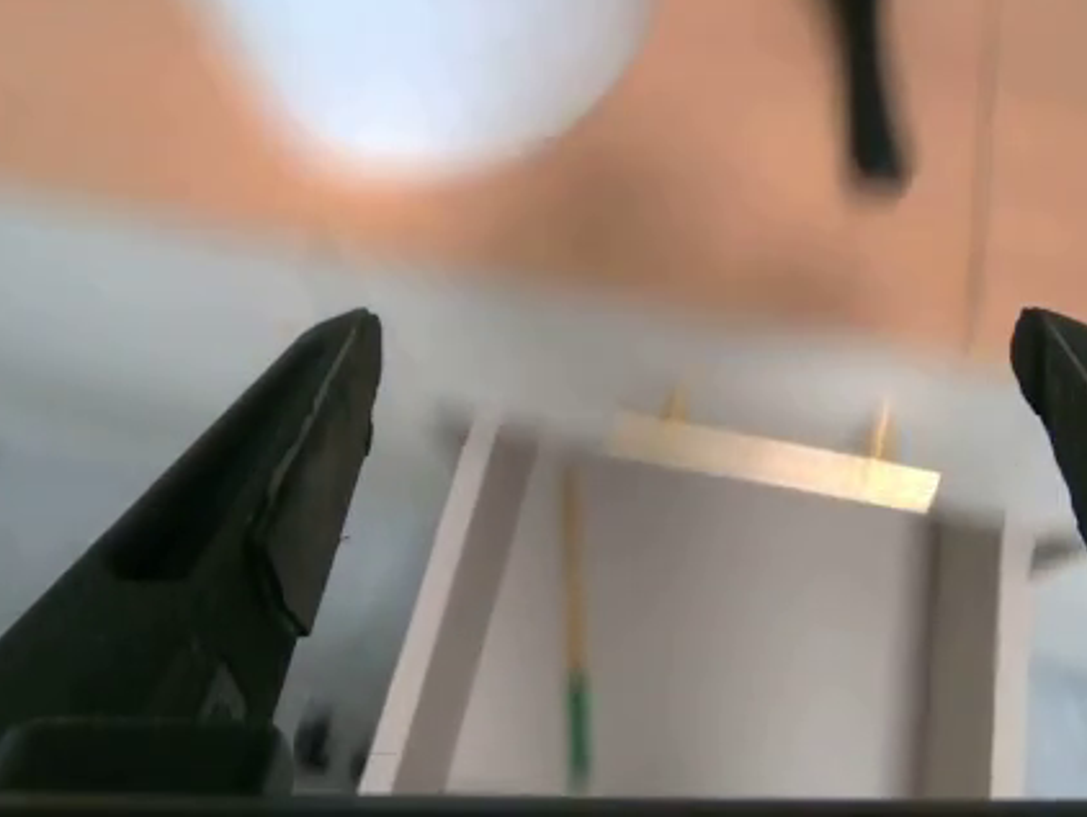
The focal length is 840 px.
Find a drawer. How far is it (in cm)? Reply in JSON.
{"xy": [807, 622], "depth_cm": 61.7}
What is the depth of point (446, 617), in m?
0.502
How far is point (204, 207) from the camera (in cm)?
28.5
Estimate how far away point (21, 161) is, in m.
0.300
